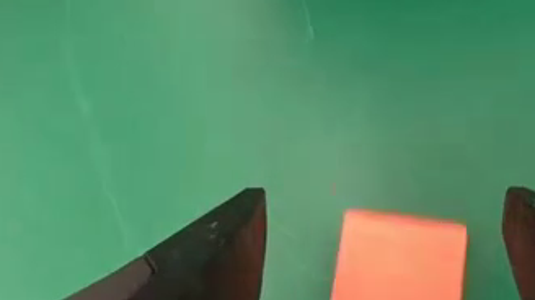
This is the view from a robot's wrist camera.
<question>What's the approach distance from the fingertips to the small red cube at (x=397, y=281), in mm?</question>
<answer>5 millimeters</answer>
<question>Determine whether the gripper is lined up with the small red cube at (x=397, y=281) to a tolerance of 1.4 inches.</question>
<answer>Yes</answer>
